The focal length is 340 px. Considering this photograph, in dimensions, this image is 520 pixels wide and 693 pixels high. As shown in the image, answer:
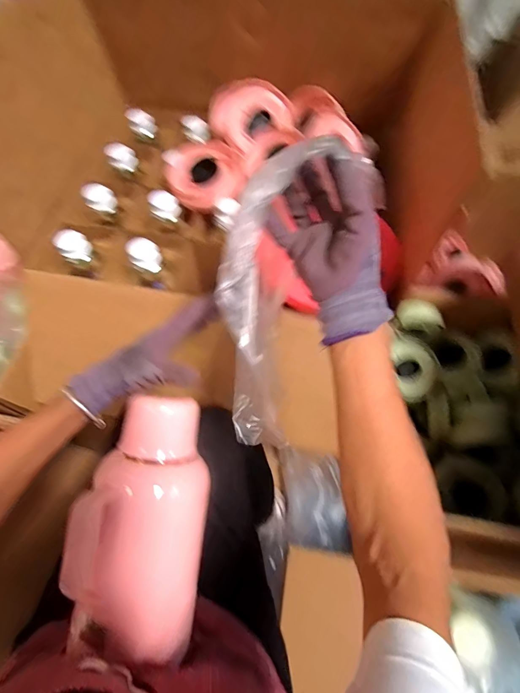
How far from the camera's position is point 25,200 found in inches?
20.69

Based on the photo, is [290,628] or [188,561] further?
[290,628]

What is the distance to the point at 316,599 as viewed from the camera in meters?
0.598

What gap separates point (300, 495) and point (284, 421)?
7.23 inches

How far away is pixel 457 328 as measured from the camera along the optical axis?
32.96 inches

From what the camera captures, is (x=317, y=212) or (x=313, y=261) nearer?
(x=313, y=261)

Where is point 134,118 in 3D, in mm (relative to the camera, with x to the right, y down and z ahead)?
(-266, -484, 713)

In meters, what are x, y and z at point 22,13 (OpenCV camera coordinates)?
(-0.321, -0.450, 0.454)

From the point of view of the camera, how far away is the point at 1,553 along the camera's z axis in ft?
1.650

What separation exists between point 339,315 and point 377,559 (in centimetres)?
19.2

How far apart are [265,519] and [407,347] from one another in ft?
1.572

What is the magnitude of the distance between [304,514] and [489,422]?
429 mm

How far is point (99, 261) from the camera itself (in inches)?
24.73

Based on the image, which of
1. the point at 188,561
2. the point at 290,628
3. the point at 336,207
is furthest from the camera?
the point at 290,628

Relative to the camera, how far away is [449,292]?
2.917 feet

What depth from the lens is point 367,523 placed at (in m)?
0.265

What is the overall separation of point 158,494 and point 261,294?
0.817 feet

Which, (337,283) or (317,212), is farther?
(317,212)

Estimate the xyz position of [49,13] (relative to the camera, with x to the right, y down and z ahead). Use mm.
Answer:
(-302, -478, 482)

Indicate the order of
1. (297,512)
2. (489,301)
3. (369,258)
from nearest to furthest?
(369,258)
(297,512)
(489,301)

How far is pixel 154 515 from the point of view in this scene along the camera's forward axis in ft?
1.172

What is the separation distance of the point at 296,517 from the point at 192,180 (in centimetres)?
69.8

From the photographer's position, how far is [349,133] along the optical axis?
2.023 feet
